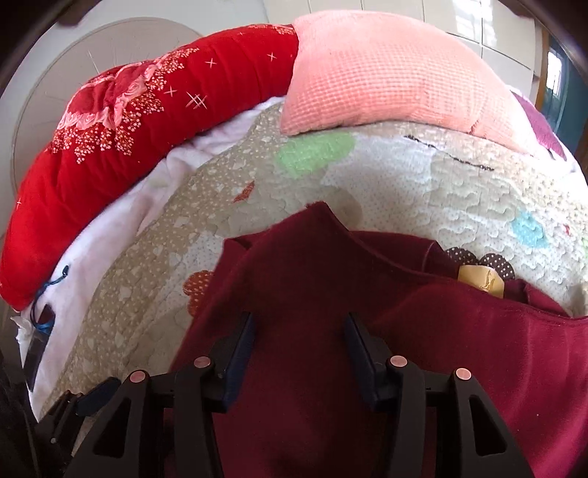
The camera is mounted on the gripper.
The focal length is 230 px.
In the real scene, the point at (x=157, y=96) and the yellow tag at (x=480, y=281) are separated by 18 inches, point to point.
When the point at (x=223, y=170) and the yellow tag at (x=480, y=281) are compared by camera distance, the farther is the point at (x=223, y=170).
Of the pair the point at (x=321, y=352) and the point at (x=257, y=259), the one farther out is the point at (x=257, y=259).
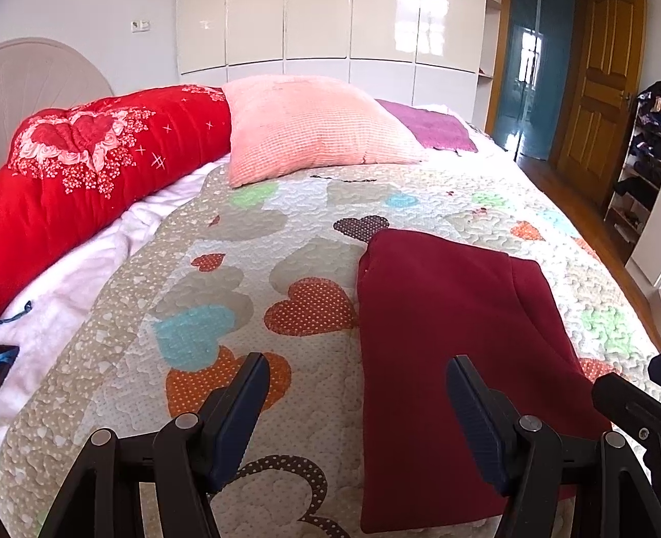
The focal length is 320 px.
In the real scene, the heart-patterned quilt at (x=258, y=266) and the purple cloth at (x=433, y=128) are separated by 27 inches, point to point.
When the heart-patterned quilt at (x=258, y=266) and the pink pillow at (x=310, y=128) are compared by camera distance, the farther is the pink pillow.
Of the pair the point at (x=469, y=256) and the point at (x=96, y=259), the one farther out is the point at (x=96, y=259).
